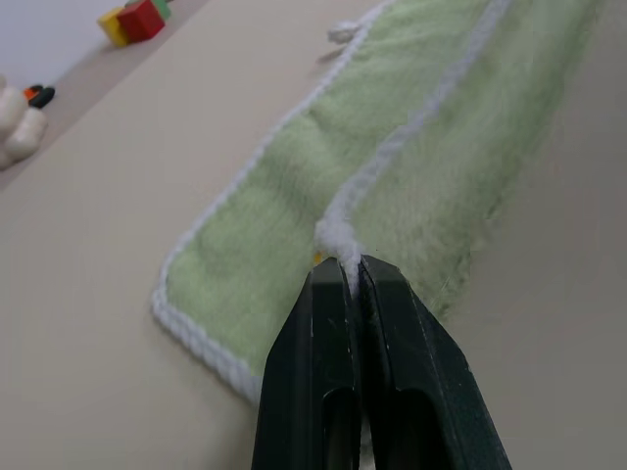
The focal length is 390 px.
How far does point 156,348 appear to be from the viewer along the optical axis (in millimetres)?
158

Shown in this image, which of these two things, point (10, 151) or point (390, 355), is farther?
point (10, 151)

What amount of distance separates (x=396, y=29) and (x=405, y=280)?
0.743 feet

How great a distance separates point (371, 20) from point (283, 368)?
0.892ft

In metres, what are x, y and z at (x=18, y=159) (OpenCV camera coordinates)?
(-0.321, -0.084, 0.412)

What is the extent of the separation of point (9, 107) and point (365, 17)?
1.280ft

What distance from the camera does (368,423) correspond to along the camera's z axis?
6.8 cm

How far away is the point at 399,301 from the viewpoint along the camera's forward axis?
72 mm

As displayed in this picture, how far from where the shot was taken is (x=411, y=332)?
66 millimetres

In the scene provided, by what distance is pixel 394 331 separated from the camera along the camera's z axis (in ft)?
0.22

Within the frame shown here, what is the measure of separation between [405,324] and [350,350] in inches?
0.44

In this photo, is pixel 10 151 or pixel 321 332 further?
pixel 10 151

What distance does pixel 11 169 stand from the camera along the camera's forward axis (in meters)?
0.41

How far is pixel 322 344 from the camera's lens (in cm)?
6.4

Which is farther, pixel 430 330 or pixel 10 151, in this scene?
pixel 10 151

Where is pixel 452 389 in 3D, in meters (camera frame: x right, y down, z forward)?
(0.022, 0.024, 0.060)

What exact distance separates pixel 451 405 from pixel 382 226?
0.08 m

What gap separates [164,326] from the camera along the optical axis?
163mm

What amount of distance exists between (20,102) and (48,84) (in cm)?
17.1

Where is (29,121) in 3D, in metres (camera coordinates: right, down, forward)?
(-0.321, -0.130, 0.430)

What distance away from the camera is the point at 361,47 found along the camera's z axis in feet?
0.83
